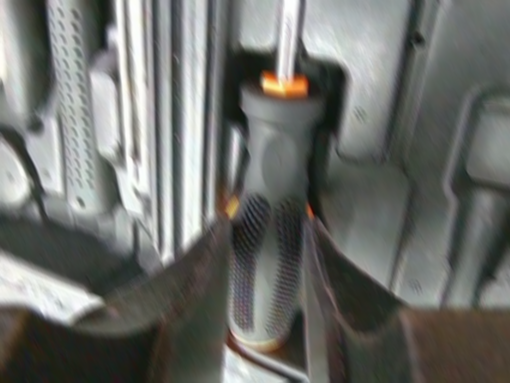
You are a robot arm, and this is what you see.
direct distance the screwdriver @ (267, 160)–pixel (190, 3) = 0.049 metres
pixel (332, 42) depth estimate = 0.123 metres
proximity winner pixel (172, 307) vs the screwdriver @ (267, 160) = pixel (172, 307)
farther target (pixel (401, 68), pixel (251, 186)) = pixel (251, 186)
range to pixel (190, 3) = 0.131 metres
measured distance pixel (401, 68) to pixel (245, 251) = 0.072 metres
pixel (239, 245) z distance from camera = 0.149 metres
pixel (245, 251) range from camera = 0.149 metres
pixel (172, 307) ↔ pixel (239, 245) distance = 0.070 metres
